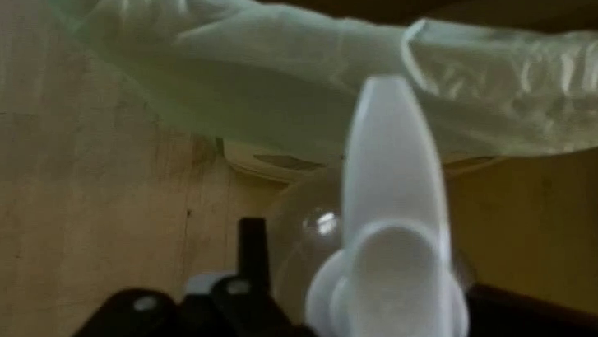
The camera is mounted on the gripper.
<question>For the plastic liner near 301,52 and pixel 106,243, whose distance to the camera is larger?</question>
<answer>pixel 106,243</answer>
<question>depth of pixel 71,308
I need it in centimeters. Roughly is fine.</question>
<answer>32 centimeters</answer>
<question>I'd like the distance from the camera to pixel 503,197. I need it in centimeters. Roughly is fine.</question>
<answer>37 centimeters</answer>
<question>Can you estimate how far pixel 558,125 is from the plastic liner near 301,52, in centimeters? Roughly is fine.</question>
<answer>7 centimeters</answer>
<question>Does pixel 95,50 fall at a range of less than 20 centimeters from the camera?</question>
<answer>yes</answer>
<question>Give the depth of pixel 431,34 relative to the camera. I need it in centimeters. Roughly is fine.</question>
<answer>16 centimeters</answer>
